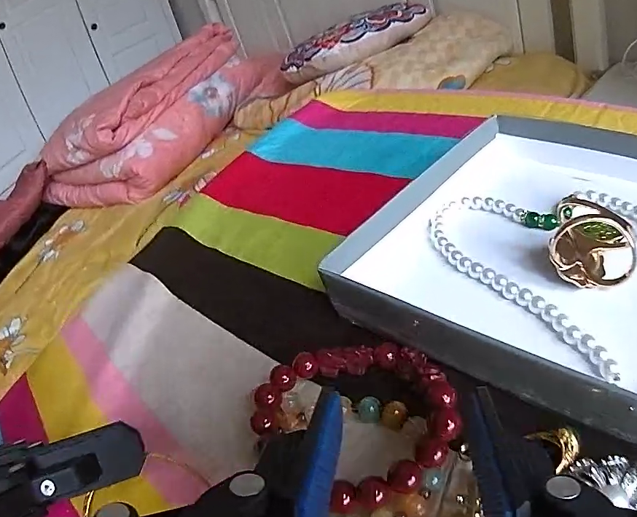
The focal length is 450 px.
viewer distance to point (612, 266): 17.2 centimeters.
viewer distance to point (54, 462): 12.8 centimeters.
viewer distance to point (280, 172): 38.7 centimeters.
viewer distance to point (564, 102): 32.8 centimeters.
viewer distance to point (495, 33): 89.5 centimeters.
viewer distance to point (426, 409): 15.9 centimeters.
